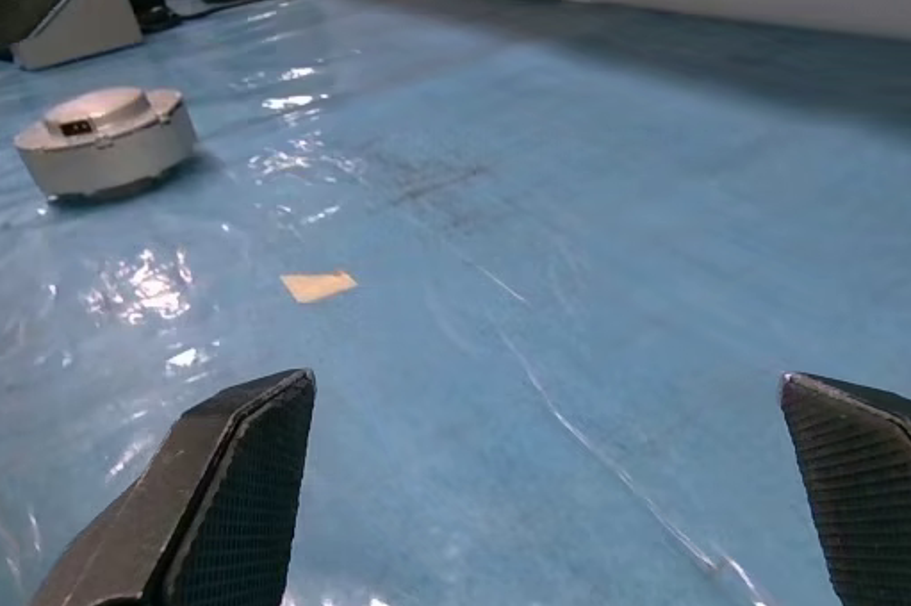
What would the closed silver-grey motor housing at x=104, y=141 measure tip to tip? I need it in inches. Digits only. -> 3.6
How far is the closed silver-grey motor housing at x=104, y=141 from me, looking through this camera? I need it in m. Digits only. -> 0.371
